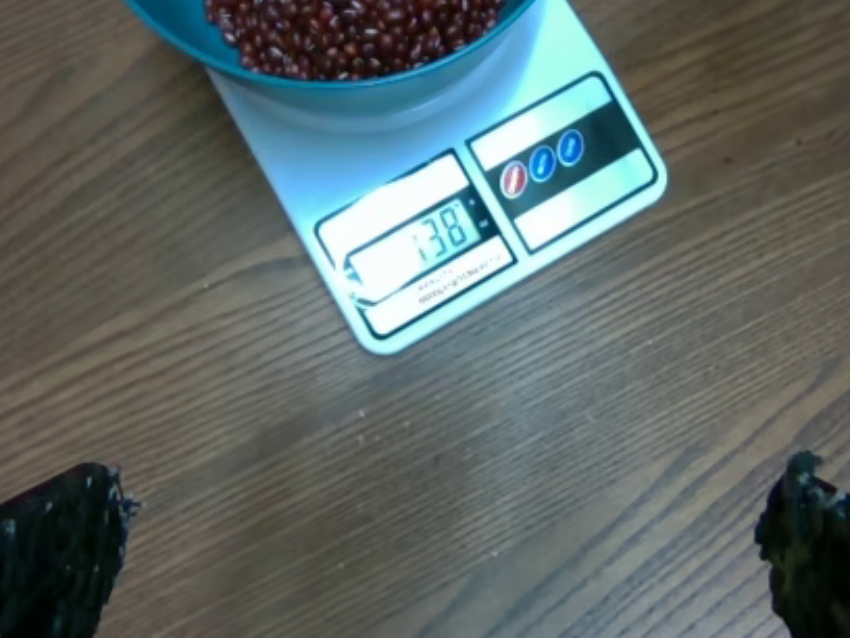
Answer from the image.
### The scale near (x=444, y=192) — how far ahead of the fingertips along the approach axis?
Roughly 20.0 cm.

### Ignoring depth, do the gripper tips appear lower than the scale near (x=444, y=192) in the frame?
Yes.

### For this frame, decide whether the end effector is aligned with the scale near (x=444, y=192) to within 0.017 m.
no

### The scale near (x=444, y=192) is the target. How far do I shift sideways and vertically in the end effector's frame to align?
Left: 0.4 cm, then down: 2.7 cm.

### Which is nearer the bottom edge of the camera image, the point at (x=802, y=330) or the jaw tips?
The jaw tips.

